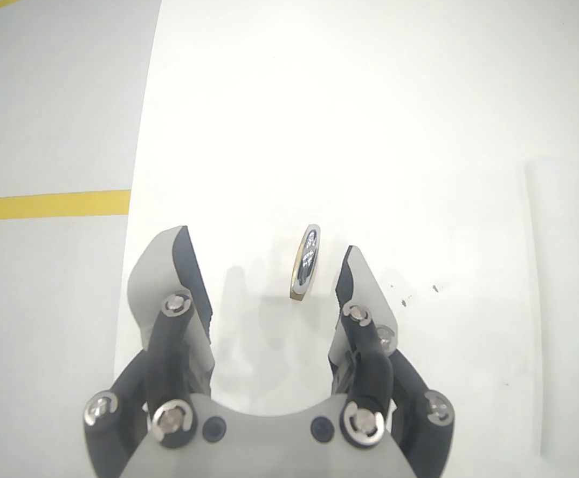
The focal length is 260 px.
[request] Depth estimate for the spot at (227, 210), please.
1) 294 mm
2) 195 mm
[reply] 2
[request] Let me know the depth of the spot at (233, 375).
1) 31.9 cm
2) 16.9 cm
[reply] 2
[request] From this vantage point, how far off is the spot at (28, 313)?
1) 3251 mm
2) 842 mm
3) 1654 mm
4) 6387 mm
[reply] 2
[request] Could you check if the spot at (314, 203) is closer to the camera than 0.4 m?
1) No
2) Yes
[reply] 2
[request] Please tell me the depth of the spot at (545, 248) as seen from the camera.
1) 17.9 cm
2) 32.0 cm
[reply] 1
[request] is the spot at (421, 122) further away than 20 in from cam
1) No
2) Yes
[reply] 1
